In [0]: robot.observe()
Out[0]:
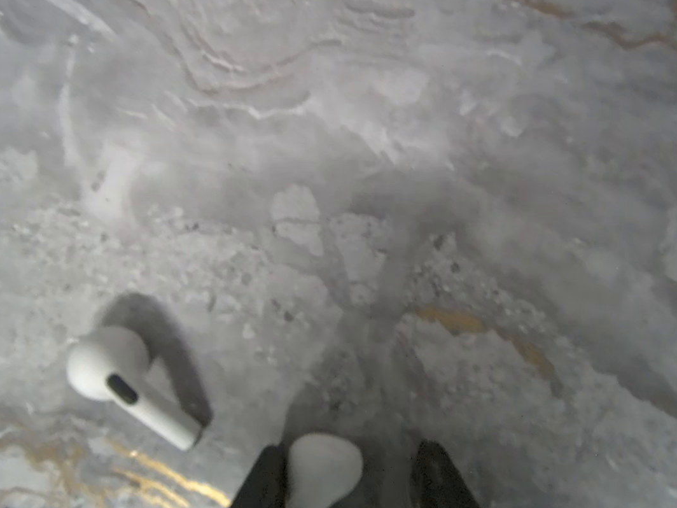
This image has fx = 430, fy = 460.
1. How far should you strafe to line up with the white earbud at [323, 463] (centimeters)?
0.5 cm left
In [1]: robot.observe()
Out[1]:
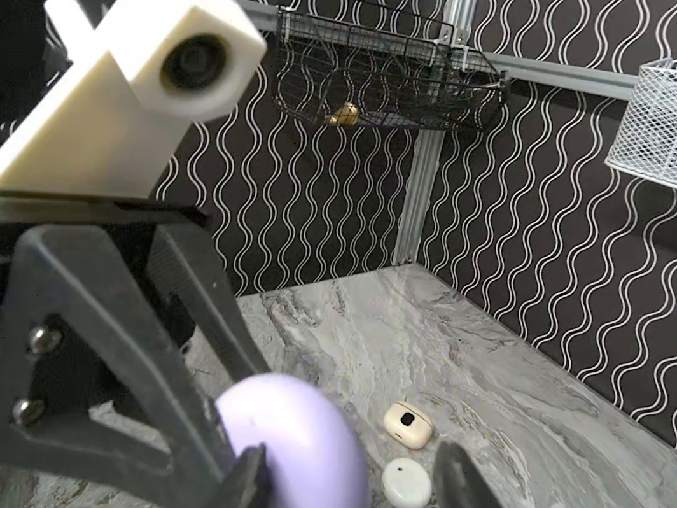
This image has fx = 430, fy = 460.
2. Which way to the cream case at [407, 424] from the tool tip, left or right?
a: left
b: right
b: right
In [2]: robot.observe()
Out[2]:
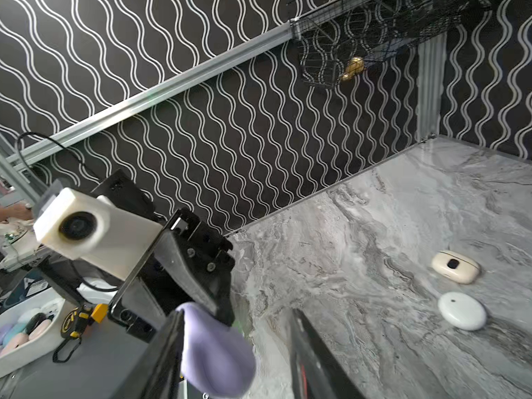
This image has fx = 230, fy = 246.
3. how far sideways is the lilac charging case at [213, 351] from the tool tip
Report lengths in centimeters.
0.9 cm left
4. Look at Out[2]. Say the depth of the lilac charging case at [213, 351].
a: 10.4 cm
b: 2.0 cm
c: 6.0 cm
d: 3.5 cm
a: 10.4 cm
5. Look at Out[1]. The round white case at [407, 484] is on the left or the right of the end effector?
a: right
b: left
a: right
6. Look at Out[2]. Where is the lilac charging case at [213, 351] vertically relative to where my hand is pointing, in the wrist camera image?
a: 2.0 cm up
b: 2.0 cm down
b: 2.0 cm down
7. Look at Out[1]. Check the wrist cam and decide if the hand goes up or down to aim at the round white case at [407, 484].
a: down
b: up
a: down
